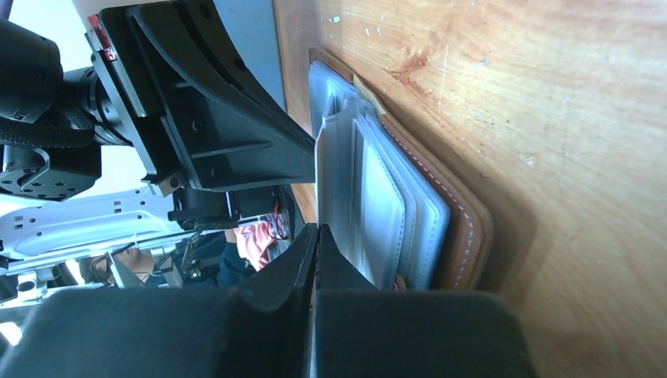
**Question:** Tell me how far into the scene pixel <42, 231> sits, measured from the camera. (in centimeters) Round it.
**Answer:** Around 40 centimeters.

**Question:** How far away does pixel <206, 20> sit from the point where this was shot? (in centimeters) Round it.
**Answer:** Estimated at 18 centimeters.

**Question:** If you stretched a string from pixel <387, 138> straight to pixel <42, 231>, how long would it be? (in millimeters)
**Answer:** My estimate is 469 millimeters.

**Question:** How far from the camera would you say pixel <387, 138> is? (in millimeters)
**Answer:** The camera is 109 millimeters from pixel <387, 138>.

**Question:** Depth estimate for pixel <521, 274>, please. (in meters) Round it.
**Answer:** It's roughly 0.07 meters from the lens.

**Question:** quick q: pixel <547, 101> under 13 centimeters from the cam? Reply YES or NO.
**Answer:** YES

